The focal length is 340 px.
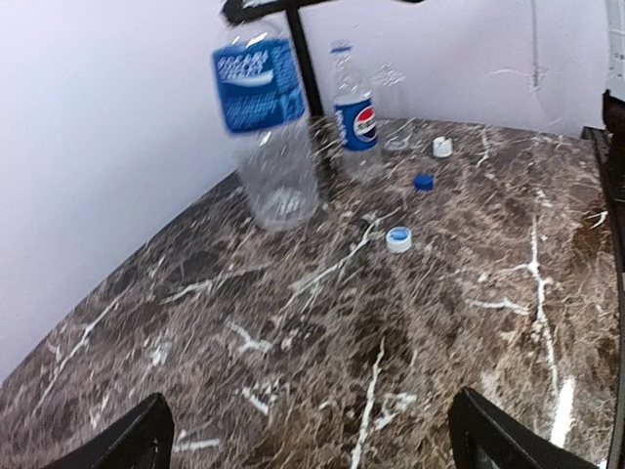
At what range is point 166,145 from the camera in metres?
0.601

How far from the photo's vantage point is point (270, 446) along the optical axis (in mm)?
250

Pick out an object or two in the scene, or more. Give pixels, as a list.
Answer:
- unlabelled bottle [394, 93]

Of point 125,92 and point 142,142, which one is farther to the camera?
point 142,142

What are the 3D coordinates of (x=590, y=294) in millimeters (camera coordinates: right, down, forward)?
(309, 64, 267)

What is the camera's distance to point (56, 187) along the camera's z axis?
0.442 meters

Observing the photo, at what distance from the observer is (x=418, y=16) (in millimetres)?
628

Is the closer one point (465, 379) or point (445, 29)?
point (465, 379)

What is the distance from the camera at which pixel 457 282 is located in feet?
1.112

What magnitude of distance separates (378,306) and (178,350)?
0.768 feet

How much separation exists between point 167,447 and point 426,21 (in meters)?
0.843

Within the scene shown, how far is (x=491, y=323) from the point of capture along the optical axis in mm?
287

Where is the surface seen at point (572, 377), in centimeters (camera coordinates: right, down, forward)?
(23.9, 12.7, 21.3)

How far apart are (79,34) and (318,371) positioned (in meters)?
0.618

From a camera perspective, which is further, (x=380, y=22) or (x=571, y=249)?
(x=380, y=22)

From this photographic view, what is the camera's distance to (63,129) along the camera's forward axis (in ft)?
1.417

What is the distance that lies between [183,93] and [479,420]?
692 mm

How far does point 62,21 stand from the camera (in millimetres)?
372
